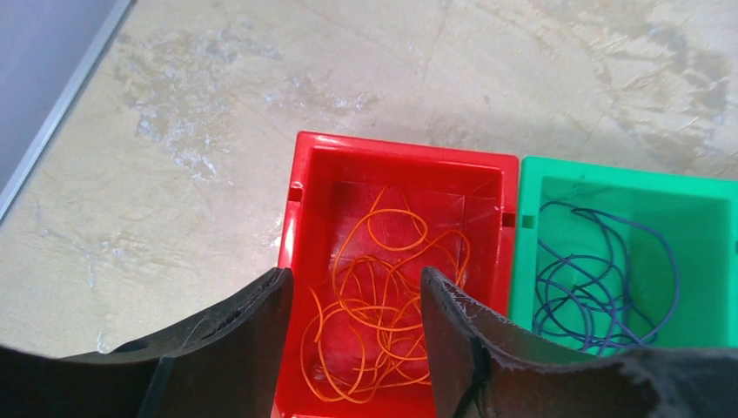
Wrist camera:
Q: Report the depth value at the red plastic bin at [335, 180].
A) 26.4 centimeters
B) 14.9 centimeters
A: A)
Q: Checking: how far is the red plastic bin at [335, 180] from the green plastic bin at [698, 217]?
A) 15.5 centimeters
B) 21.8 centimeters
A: B)
